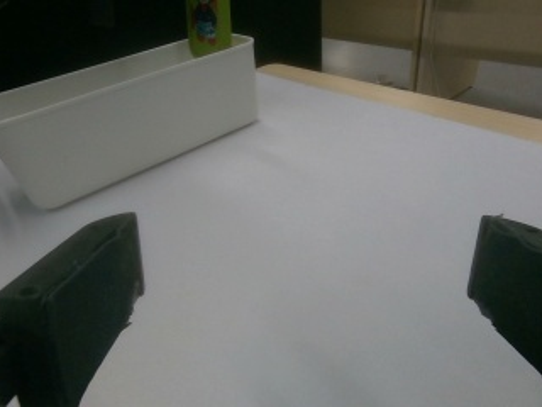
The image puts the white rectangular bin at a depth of three hundred twenty-six millimetres.
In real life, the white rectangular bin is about two hundred fifty-two millimetres long.
